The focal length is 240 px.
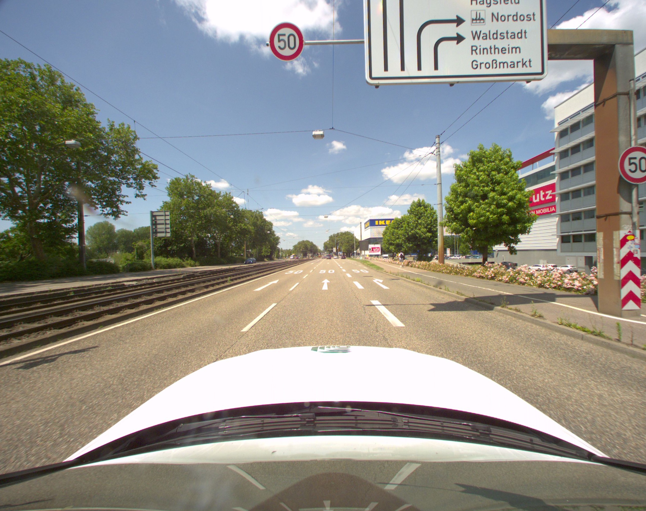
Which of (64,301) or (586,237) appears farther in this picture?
(586,237)

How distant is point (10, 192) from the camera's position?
2215 cm

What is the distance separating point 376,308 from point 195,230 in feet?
159

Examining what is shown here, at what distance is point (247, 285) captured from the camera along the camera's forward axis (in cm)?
1382

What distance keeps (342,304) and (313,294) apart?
2562 mm

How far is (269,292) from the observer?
36.4 feet

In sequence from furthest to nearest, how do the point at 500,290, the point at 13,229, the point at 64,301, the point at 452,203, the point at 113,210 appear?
1. the point at 13,229
2. the point at 113,210
3. the point at 452,203
4. the point at 64,301
5. the point at 500,290

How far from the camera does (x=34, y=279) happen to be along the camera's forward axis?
61.0 ft

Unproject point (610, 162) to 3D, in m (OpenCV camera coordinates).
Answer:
(5.86, -1.87, 5.01)

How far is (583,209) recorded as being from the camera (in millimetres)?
35699

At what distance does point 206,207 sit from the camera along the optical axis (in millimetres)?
44411

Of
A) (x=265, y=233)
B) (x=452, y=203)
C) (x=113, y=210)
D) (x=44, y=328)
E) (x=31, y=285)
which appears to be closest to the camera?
(x=44, y=328)

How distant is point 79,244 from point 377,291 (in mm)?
28550

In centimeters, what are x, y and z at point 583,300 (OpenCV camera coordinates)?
(708, 127, 670)

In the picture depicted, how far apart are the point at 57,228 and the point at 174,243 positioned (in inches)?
870

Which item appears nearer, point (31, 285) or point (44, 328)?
point (44, 328)

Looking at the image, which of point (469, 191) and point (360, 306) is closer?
point (360, 306)

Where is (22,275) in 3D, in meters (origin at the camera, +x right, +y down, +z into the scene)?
(-22.47, 1.57, 17.78)

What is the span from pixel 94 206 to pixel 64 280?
6.78 m

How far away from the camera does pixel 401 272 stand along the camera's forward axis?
60.3ft

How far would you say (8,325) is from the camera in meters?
6.31

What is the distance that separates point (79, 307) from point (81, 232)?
65.2ft

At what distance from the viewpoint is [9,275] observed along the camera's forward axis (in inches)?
679
